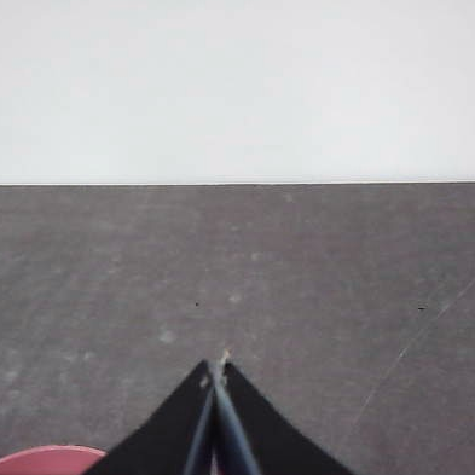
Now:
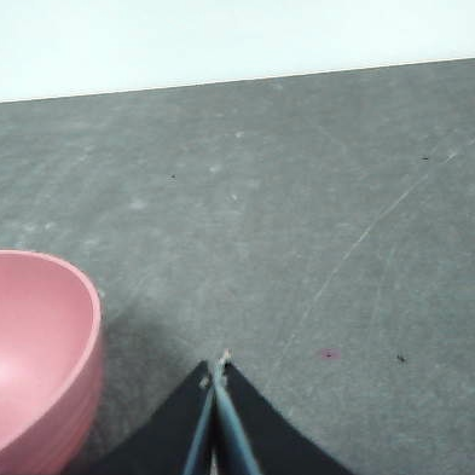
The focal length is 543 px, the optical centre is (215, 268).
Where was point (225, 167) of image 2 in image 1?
[244, 298]
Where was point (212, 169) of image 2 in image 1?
[232, 299]
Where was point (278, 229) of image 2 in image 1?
[294, 382]
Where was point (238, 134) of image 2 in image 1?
[254, 256]
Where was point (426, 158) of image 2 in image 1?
[422, 309]
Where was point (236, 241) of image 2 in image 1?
hidden
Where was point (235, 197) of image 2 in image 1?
[254, 338]
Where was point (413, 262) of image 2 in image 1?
[411, 436]
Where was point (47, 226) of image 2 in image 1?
[86, 357]
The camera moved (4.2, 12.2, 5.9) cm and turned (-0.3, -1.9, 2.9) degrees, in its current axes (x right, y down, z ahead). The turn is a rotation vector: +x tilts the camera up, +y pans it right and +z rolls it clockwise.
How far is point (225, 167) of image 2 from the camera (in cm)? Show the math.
In image 1: (244, 298)
Lens distortion: small
Without the rotation = (244, 298) rotated by (0.3, 1.9, -2.9) degrees = (263, 293)
Parallax in y = 293 - 167 = 126 px
Pixels from centre = 293 - 268 = 25 px
Depth = (focal length × move down - pixels from centre × move ahead) / parallax = (543 × 12.2 - 25 × 5.9) / 126 = (6624.6 - 147.5) / 126 = 6477.1 / 126 = 51.4 cm
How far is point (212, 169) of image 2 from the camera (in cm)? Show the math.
In image 1: (232, 299)
Lens distortion: small
Without the rotation = (232, 299) rotated by (0.3, 1.9, -2.9) degrees = (252, 295)
Parallax in y = 295 - 169 = 126 px
Pixels from centre = 295 - 268 = 27 px
Depth = (focal length × move down - pixels from centre × move ahead) / parallax = (543 × 12.2 - 27 × 5.9) / 126 = (6624.6 - 159.3) / 126 = 6465.3 / 126 = 51.3 cm
